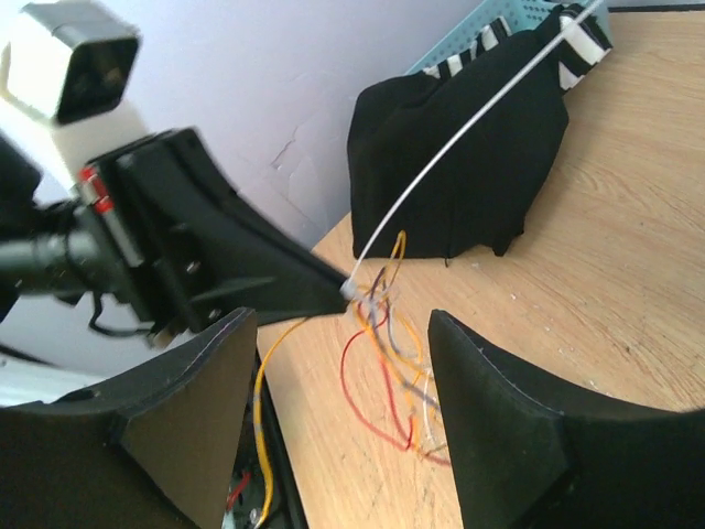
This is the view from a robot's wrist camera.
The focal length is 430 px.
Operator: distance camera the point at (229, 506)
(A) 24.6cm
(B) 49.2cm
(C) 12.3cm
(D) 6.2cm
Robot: B
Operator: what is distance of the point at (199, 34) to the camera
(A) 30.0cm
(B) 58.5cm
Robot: B
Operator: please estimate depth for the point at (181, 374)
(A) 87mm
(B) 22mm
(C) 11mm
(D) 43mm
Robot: A
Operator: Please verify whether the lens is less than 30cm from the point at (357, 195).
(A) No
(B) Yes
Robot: A
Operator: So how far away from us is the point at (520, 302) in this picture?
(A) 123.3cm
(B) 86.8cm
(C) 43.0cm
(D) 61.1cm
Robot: C
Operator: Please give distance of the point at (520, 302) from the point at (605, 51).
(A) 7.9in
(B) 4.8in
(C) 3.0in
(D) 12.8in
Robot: D
